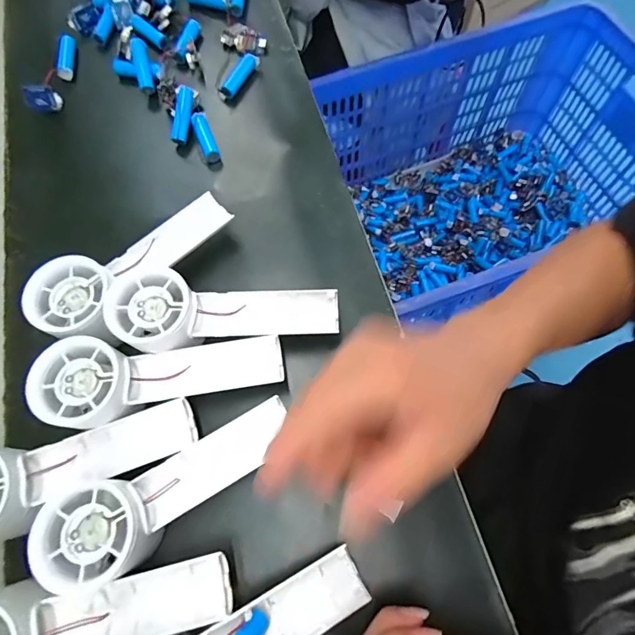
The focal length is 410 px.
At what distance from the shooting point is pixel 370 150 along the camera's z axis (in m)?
0.813

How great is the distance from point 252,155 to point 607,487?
0.453 m

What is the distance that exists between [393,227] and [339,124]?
22.4cm

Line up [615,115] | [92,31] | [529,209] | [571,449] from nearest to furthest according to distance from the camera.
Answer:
1. [571,449]
2. [92,31]
3. [615,115]
4. [529,209]

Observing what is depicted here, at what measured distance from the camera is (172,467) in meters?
0.263

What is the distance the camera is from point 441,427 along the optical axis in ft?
0.612

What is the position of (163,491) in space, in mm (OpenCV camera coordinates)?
(-97, 109, 258)

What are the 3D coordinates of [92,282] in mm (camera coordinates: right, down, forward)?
(-160, -25, 290)

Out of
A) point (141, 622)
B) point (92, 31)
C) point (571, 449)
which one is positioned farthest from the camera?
point (92, 31)

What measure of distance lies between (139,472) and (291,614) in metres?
0.129

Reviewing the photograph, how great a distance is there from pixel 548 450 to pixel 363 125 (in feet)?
2.023

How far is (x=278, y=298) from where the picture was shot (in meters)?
0.300

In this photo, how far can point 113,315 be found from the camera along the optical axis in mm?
278

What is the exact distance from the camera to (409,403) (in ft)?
0.626

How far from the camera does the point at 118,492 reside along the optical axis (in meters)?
0.239

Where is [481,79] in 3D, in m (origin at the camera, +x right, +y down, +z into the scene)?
(0.305, -0.444, 0.761)

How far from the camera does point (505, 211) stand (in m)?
0.828

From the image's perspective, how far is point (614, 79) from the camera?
0.699 metres

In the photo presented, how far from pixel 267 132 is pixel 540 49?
2.083 feet

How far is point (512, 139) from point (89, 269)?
3.058 ft

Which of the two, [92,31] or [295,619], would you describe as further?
[92,31]

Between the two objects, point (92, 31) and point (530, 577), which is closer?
point (530, 577)

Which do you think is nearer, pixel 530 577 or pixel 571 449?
pixel 530 577
